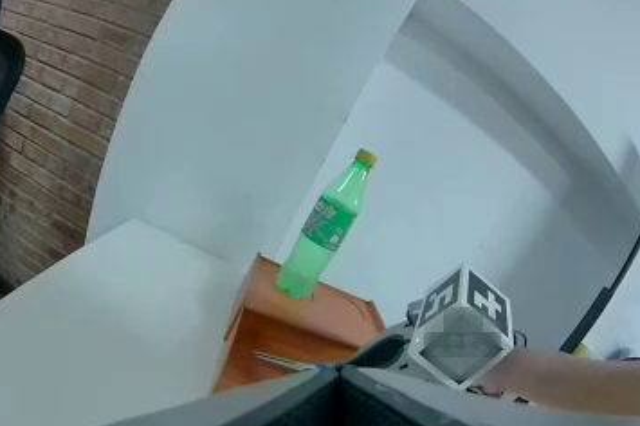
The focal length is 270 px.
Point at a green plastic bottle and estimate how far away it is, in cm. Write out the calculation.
Position in the image: (334, 213)
Opposite edges: (289, 292), (369, 151)
Size in pixels = √((369 − 289)² + (292 − 151)²) = 162 px
Physical size ≈ 23.6 cm
Distance from the camera = focal length × physical size / size in pixels = 270 × 23.6 / 162 = 39.3 cm
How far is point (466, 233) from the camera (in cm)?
77.4
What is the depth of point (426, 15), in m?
0.541
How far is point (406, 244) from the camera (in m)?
0.765
